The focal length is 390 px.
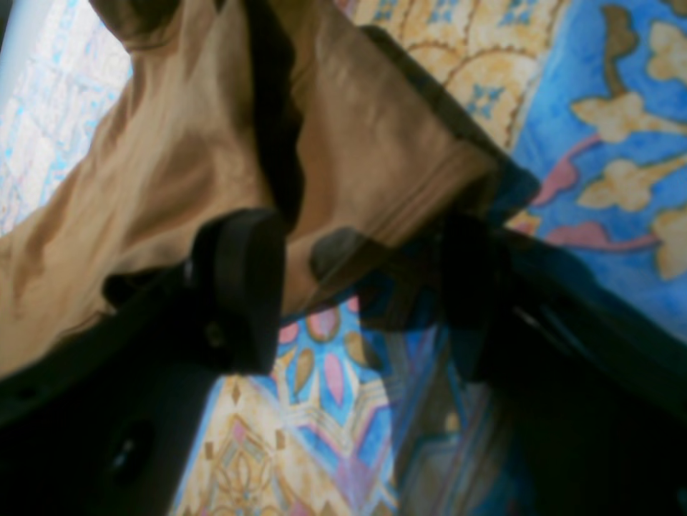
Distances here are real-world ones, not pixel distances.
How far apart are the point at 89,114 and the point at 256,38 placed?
0.921 feet

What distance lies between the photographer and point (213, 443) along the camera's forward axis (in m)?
0.184

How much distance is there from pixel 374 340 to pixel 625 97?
98 millimetres

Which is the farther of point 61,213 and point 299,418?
point 61,213

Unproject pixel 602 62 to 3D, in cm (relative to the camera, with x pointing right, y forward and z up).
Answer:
(6.7, 9.8, 5.0)

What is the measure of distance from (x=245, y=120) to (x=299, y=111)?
0.067 feet

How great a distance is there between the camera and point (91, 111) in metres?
0.352

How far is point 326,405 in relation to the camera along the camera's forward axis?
14.2 centimetres

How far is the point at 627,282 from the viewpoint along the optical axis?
8.9 cm

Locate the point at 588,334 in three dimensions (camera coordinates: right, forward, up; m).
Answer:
(0.041, 0.065, -0.013)

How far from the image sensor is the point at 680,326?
8.2 cm

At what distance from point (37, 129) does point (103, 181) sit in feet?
0.922

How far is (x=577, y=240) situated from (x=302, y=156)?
95 mm

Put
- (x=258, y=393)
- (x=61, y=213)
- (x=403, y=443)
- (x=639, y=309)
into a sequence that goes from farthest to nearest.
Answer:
1. (x=61, y=213)
2. (x=258, y=393)
3. (x=403, y=443)
4. (x=639, y=309)

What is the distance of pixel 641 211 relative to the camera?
0.292ft

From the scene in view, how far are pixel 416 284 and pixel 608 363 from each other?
6.6 cm

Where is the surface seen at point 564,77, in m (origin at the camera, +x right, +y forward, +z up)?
(0.060, 0.104, 0.049)

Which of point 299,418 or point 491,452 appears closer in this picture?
point 491,452

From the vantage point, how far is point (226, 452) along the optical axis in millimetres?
176

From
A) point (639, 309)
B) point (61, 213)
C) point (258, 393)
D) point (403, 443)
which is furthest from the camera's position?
point (61, 213)

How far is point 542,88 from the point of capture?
10.7 centimetres

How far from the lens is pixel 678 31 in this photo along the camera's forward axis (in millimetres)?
88

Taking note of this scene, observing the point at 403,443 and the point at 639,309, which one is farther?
the point at 403,443
